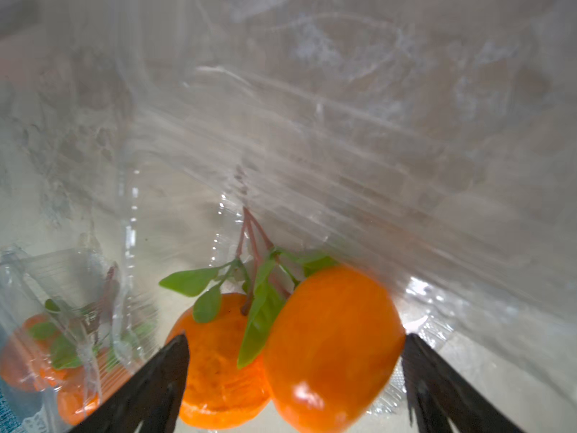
sideways and up-down TCP shift to the orange at (336, 340): Right: 15 mm / up: 10 mm
